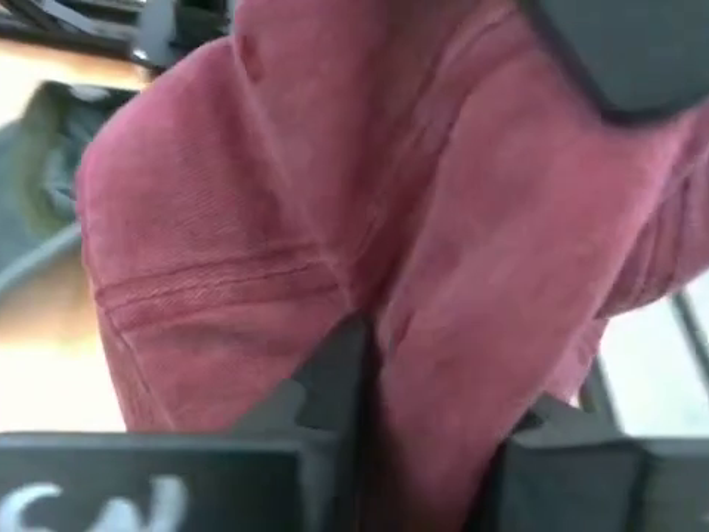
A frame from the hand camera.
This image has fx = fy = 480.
Input: Depth comparison between point x=471, y=309 and point x=294, y=169: which is farther? Answer in JSON.
Output: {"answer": "point x=294, y=169"}
Input: Depth comparison between point x=596, y=240 and point x=310, y=200: which is farther? Answer in JSON.
Output: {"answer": "point x=310, y=200"}
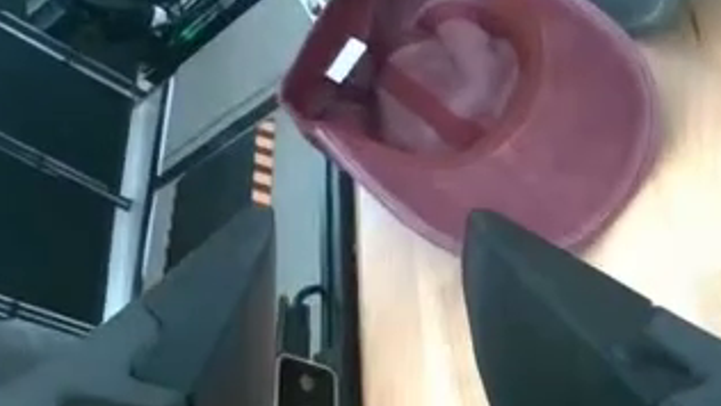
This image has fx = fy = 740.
Input: Depth comparison between point x=373, y=26 and point x=710, y=90: which is farther? Answer in JSON.
Output: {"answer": "point x=373, y=26"}
Input: Depth comparison between point x=17, y=233 and point x=585, y=347: which is farther? Answer in JSON.
Output: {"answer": "point x=17, y=233"}
